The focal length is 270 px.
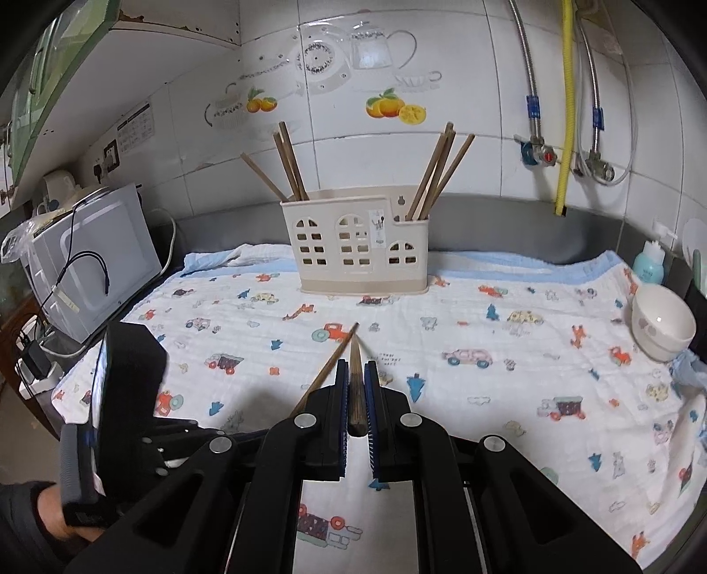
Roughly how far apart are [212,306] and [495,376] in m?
0.414

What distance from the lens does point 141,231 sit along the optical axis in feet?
1.565

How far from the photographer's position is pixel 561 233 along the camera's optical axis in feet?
1.274

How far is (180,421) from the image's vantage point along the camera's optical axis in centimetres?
17.1

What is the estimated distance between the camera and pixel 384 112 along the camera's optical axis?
37.1 centimetres

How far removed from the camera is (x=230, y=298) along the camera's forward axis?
0.417 meters

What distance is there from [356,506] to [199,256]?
58.8cm

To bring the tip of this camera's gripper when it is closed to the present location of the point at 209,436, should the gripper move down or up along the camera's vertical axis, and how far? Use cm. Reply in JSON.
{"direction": "down", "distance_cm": 6.9}

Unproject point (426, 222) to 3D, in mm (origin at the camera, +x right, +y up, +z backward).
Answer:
(92, 97, -322)

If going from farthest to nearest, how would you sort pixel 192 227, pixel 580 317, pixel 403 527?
1. pixel 192 227
2. pixel 580 317
3. pixel 403 527

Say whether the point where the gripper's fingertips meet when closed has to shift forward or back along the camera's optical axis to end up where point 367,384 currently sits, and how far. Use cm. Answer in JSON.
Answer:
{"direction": "back", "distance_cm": 2.3}

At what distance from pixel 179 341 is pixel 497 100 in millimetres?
630

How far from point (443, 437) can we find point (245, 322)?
341mm

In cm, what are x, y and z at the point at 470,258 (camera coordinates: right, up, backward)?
(20.3, 7.2, -43.6)

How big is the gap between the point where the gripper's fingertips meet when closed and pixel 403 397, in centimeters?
3.7

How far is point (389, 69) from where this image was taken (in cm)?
32.3

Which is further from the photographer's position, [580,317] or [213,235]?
[213,235]

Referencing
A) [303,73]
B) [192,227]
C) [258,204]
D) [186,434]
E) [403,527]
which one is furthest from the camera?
[192,227]

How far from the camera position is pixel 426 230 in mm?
329

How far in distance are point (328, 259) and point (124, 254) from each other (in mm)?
476

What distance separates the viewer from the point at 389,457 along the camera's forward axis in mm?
68

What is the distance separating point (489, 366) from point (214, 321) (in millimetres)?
372

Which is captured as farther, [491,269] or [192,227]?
[192,227]

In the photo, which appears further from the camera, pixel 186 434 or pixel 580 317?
pixel 580 317

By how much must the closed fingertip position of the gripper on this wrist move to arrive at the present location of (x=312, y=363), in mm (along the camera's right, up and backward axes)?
(-45, -32, -159)

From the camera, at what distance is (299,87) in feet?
1.191

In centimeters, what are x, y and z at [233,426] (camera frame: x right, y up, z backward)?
(-11.4, -12.1, -22.4)
